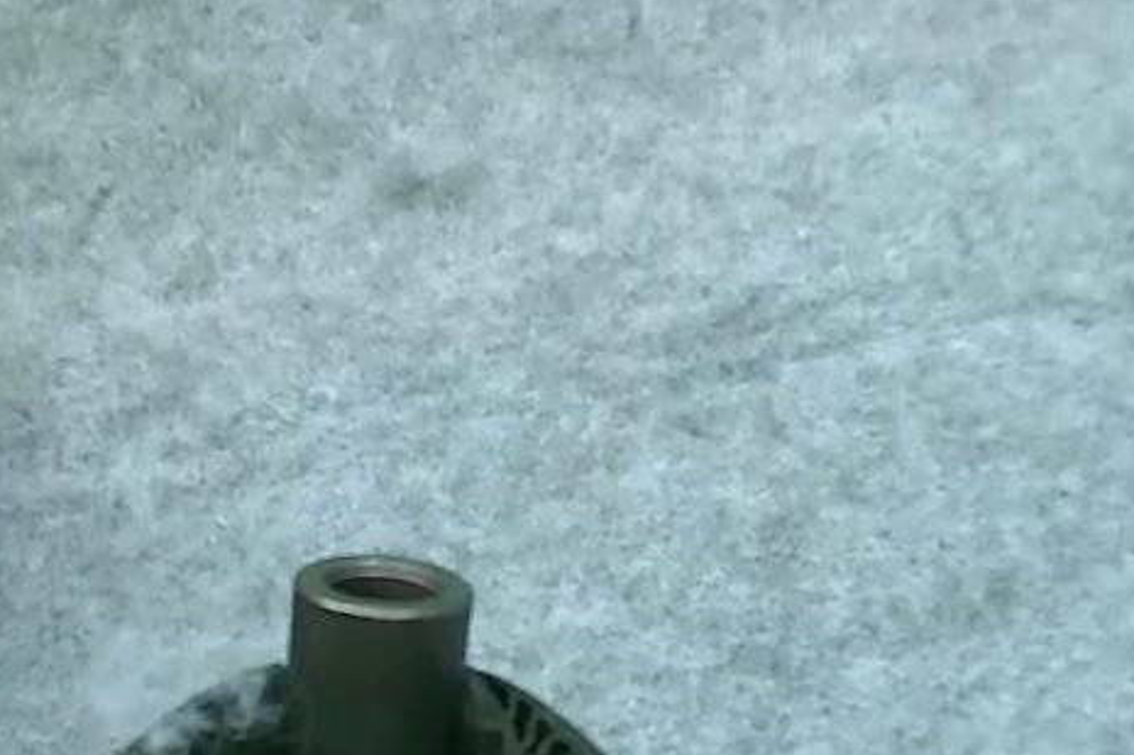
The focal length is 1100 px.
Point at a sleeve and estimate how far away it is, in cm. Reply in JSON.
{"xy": [375, 724], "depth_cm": 10.9}
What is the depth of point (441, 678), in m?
0.110
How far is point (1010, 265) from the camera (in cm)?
16.2
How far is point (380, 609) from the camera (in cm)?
10.7
